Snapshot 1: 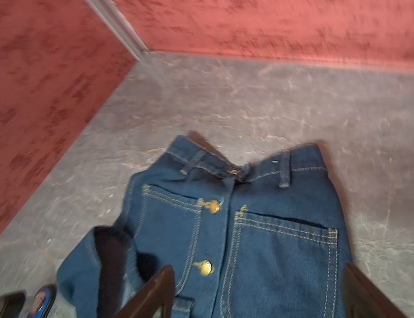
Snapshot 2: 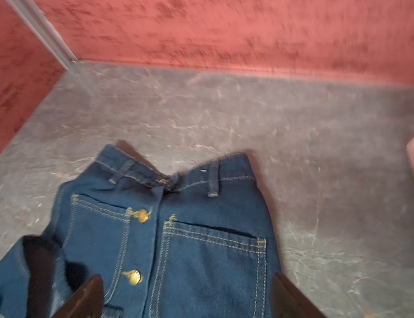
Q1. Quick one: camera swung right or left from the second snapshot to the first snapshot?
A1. Left

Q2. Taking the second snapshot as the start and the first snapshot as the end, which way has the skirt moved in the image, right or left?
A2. Right

